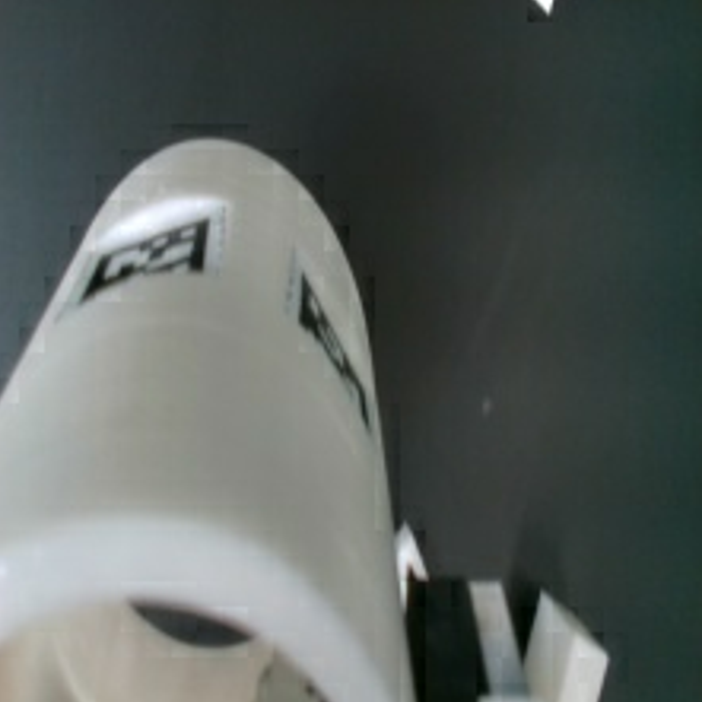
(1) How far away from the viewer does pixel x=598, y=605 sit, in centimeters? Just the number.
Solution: 27.9
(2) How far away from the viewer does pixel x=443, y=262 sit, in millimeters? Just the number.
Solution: 246
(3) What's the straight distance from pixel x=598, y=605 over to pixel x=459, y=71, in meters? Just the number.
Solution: 0.181
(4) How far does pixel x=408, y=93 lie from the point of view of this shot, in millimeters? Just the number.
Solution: 237
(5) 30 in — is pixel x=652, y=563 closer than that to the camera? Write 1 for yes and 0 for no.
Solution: 1
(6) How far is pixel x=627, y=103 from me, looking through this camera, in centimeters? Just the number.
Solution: 26.1
